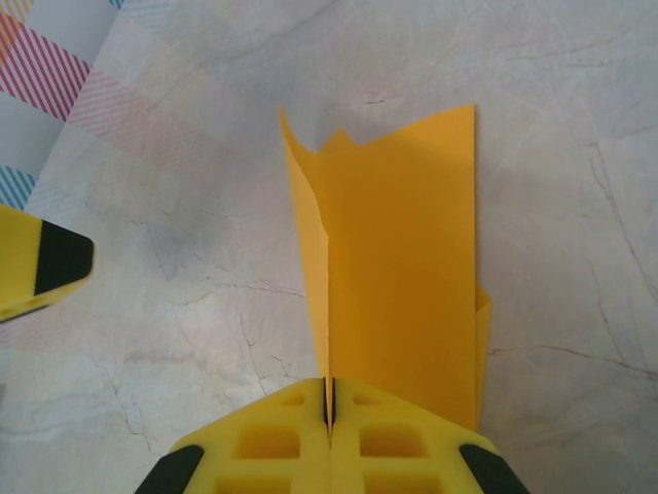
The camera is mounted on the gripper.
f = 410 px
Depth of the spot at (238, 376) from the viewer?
about 16.0 centimetres
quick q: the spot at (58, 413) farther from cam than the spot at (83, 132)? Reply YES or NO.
NO
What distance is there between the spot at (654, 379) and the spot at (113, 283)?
about 27.7 centimetres
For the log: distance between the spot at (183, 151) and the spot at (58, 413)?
about 18.8 centimetres
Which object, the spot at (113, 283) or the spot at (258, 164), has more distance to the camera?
the spot at (113, 283)
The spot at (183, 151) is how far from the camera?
about 25.8 centimetres
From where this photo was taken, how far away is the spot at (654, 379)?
about 8.1 centimetres
